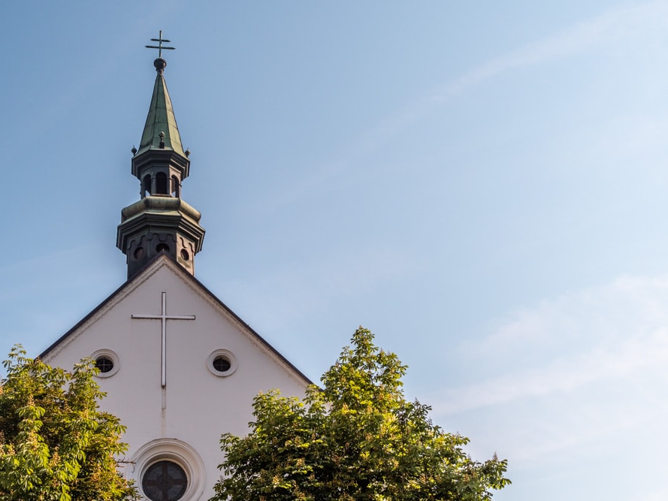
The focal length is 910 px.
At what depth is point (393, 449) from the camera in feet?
61.9

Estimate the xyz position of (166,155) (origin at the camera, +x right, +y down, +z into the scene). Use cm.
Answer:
(-619, -352, 3340)

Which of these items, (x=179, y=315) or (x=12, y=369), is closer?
(x=12, y=369)

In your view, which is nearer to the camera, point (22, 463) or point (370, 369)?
point (22, 463)

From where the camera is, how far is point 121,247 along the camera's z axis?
3267 centimetres

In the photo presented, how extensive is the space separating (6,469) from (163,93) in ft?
77.6

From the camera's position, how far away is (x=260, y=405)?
67.3ft

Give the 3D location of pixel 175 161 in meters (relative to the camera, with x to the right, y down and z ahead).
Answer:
(-5.90, -3.30, 33.69)

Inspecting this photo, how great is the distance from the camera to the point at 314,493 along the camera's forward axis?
18.8 meters

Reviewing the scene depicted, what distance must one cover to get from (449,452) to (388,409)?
1.74 m

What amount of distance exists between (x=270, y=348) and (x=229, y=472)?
240 inches

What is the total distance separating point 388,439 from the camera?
18905mm

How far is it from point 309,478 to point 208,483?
6403 millimetres

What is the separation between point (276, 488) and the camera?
18.5 metres

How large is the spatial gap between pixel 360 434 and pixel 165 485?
764 cm

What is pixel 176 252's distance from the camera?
3094cm

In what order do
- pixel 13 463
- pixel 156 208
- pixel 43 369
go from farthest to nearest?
pixel 156 208
pixel 43 369
pixel 13 463

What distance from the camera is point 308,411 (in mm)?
20245

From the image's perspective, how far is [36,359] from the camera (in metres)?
20.7

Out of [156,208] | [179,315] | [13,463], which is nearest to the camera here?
[13,463]

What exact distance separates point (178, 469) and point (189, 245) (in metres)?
9.47

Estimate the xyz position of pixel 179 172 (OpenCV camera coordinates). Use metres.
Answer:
(-5.77, -2.93, 33.91)

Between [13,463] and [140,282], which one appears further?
[140,282]
